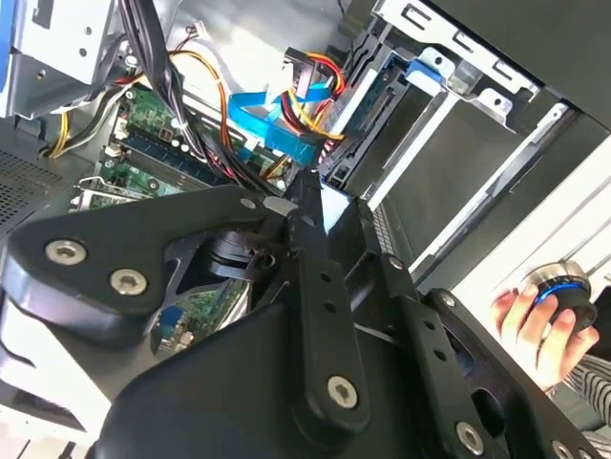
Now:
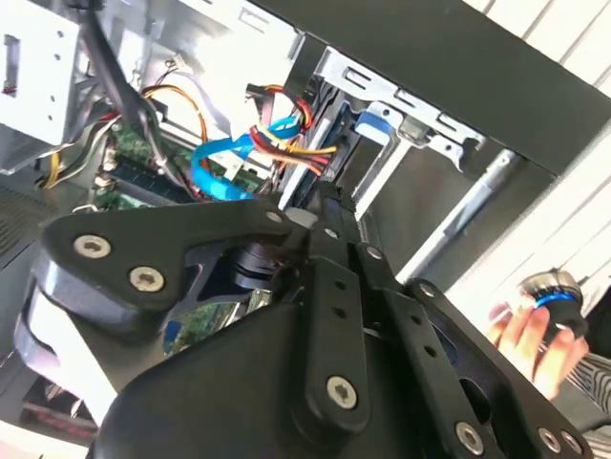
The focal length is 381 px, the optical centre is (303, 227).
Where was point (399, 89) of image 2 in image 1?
[459, 31]
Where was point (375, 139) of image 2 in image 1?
[425, 88]
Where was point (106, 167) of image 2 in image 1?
[118, 136]
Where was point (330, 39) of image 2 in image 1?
out of view
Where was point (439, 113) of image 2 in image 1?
[496, 59]
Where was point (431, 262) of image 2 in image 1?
[471, 224]
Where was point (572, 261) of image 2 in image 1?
[581, 252]
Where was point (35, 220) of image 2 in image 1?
[40, 187]
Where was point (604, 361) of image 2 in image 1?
[598, 362]
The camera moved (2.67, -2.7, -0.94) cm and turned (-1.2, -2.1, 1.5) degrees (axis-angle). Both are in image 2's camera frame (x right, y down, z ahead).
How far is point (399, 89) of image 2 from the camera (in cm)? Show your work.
Match in image 1: (459, 31)
Lens distortion: small
Corrected for the turn = (459, 31) rotated by (1.2, 2.1, -1.5) degrees = (472, 13)
Shift in y = 13 - 89 = -76 px
Pixels from centre = 13 - 227 = -214 px
Depth = (focal length * move down - pixels from centre * move ahead) / shift = (381 * (-2.7) - (-214) * (-0.94)) / (-76) = (-1028.7 - 201.16) / (-76) = -1229.86 / (-76) = 16.2 cm
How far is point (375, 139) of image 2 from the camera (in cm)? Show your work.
Match in image 1: (425, 88)
Lens distortion: small
Corrected for the turn = (425, 88) rotated by (1.2, 2.1, -1.5) degrees = (438, 74)
Shift in y = 74 - 139 = -65 px
Pixels from centre = 74 - 227 = -153 px
Depth = (focal length * move down - pixels from centre * move ahead) / shift = (381 * (-2.7) - (-153) * (-0.94)) / (-65) = (-1028.7 - 143.82) / (-65) = -1172.52 / (-65) = 18.0 cm
